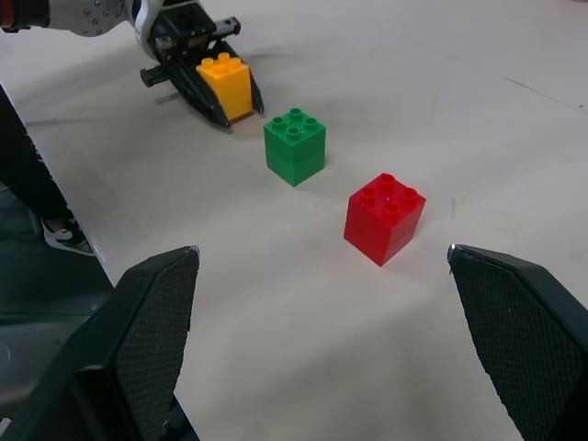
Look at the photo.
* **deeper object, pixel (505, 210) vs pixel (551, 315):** Pixel (505, 210).
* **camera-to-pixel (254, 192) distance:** 25.5 centimetres.
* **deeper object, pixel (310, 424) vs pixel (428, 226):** Pixel (428, 226).
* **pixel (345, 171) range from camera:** 26.7 centimetres.
